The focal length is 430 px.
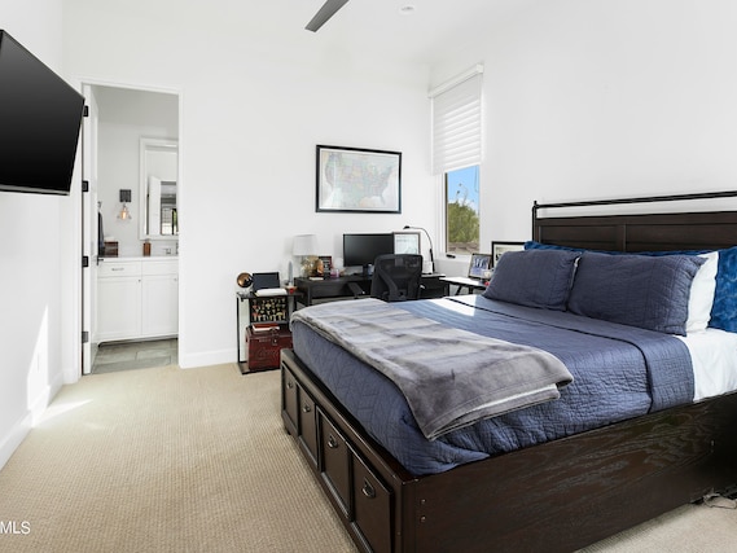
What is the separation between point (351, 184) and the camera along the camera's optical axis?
179 inches

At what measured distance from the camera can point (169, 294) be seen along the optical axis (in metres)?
4.90

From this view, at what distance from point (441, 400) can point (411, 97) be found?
4232 millimetres

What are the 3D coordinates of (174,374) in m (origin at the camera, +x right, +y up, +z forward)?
(-1.69, -0.85, 3.70)

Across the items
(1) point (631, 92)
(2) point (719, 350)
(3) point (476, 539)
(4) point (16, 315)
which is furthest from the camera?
(1) point (631, 92)

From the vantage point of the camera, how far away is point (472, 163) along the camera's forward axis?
4.33 metres

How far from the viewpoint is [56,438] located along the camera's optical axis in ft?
8.21

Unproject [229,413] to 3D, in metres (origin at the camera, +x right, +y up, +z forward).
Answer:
(-0.94, -0.93, 2.90)

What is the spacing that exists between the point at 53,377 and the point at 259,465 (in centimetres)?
203

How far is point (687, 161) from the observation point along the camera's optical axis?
2.59 meters

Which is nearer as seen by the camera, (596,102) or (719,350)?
(719,350)

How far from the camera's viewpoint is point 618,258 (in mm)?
2445

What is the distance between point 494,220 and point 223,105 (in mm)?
2721

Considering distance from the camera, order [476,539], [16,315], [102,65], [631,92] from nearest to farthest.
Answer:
[476,539] < [16,315] < [631,92] < [102,65]

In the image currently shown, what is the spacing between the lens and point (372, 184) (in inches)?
183

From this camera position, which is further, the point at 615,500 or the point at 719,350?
the point at 719,350

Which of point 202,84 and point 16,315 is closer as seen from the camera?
point 16,315

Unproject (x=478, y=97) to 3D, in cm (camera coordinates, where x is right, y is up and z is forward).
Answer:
(105, 171, 418)

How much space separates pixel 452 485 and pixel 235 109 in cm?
375

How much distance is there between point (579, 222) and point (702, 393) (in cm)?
154

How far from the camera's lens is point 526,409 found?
1.47 metres

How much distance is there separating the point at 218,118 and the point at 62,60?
123 cm

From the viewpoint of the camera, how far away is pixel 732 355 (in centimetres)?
205
